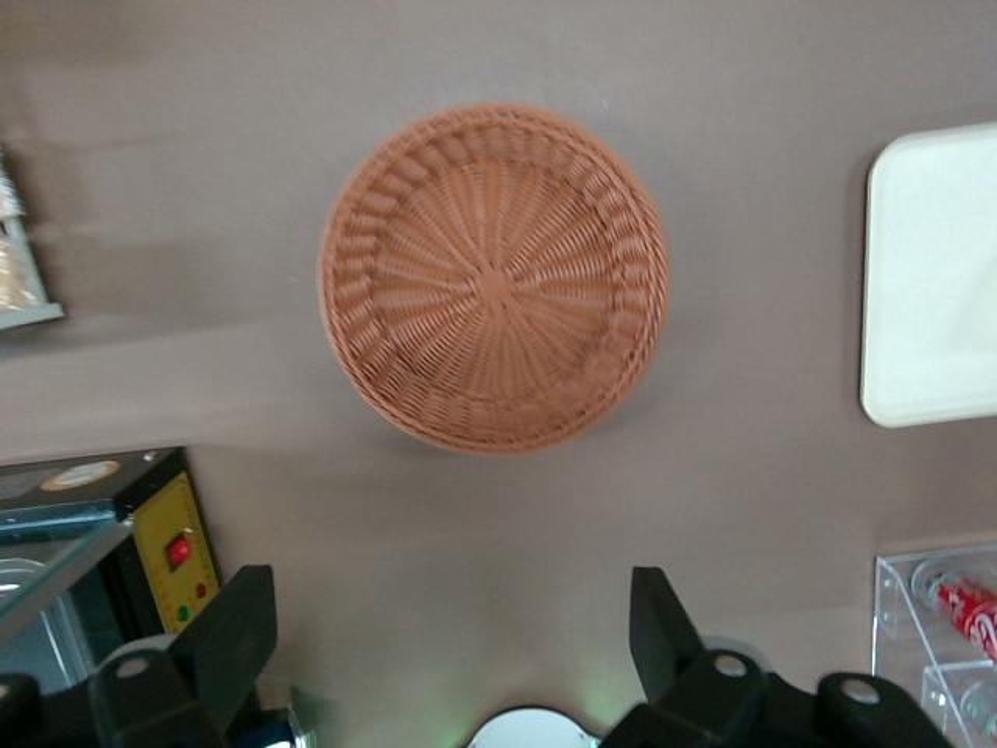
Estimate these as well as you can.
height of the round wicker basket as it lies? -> About 6 cm
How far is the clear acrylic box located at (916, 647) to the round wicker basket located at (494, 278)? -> About 62 cm
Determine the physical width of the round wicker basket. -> About 29 cm
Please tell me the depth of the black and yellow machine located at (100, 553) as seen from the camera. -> About 46 cm
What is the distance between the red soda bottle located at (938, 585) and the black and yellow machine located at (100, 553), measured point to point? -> About 77 cm
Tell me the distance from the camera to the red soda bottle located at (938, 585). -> About 61 cm
